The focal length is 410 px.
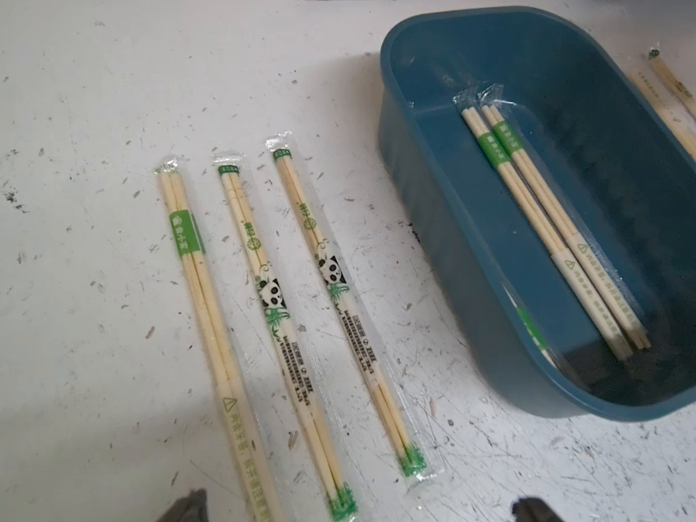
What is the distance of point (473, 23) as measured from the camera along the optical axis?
0.913 ft

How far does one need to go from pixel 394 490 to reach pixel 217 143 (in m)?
0.227

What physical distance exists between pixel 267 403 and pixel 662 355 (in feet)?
0.782

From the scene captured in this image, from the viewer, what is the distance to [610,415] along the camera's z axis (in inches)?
6.15

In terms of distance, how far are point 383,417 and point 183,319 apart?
0.118 metres

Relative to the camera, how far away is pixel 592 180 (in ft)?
0.944

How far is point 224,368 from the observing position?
0.207 metres

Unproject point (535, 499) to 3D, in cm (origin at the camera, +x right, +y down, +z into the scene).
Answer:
(4.2, 5.1, 8.7)

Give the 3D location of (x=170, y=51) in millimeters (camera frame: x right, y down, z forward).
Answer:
(-130, -142, 312)

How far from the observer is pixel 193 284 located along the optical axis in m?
0.226

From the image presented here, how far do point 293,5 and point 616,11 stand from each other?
1.117 ft

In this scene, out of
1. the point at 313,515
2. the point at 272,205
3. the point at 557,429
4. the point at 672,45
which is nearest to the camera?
the point at 313,515

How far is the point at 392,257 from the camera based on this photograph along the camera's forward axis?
0.843ft

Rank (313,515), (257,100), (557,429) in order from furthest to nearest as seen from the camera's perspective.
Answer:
1. (257,100)
2. (557,429)
3. (313,515)

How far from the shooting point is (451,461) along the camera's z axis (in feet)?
0.670

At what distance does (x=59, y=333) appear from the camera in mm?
209

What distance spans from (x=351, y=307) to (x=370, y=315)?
0.045 ft

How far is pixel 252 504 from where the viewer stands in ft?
0.602

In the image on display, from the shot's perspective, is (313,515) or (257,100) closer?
(313,515)

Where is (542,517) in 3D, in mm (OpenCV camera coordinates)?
(40, 50, 79)

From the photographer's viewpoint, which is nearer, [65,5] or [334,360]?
[334,360]

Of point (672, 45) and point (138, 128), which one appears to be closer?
point (138, 128)

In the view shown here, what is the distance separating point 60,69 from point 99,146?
0.070 meters
